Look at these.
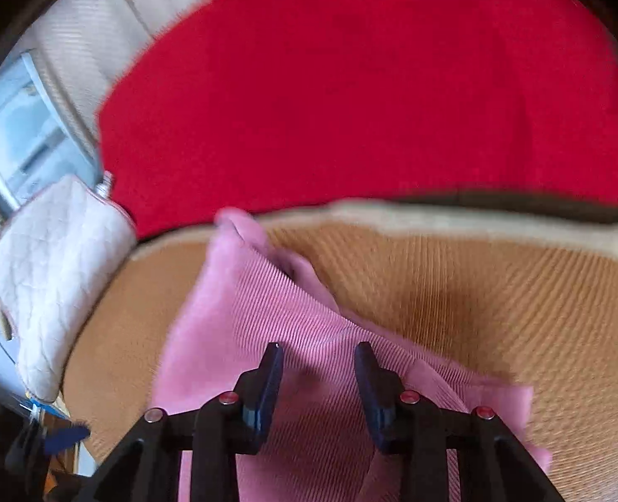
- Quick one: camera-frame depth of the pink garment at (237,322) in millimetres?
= 132
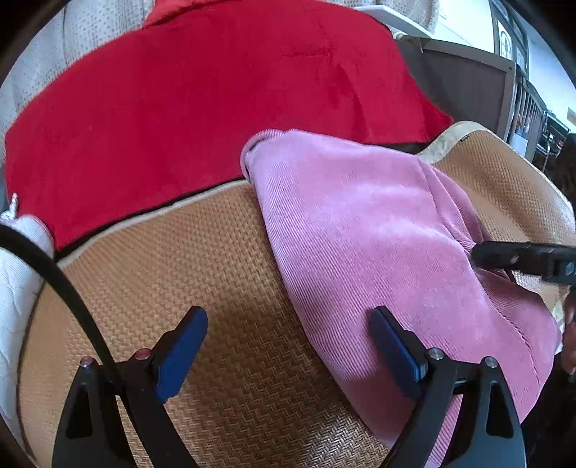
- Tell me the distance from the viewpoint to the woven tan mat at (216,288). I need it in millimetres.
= 234
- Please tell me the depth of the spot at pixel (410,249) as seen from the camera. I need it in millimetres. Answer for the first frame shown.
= 245
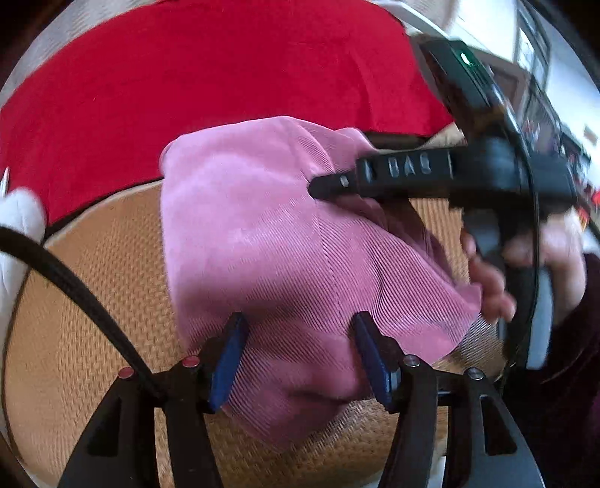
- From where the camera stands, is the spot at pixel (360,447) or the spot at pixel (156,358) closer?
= spot at pixel (360,447)
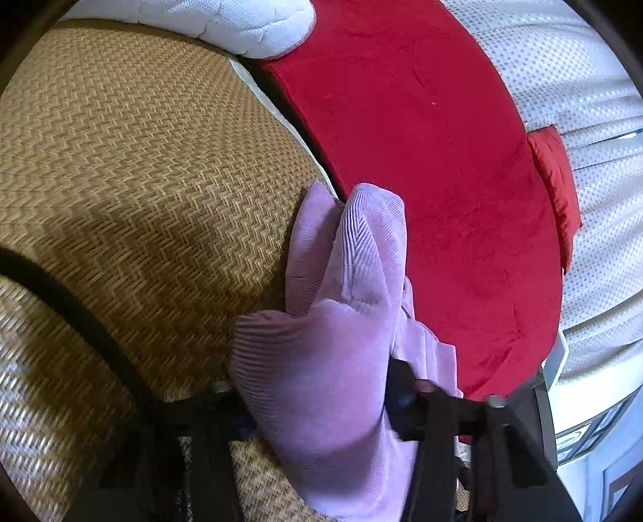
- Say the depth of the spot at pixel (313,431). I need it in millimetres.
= 71
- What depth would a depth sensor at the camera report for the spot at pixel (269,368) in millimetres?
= 70
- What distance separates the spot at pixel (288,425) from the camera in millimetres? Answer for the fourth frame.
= 71
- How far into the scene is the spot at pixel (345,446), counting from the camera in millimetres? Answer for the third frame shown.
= 144
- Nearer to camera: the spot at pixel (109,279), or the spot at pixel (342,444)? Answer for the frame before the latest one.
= spot at pixel (342,444)
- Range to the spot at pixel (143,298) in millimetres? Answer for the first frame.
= 364
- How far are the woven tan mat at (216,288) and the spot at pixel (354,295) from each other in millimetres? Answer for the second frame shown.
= 163
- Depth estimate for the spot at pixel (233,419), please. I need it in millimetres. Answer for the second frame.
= 139
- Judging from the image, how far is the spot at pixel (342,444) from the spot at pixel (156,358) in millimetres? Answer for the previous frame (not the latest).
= 196
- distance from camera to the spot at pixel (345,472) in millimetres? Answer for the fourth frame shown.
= 73
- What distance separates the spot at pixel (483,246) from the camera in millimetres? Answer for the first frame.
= 215
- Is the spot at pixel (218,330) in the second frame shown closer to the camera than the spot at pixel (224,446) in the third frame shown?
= no
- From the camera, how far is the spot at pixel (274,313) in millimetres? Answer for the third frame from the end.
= 211
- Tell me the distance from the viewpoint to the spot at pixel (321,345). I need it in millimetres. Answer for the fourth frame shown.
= 67
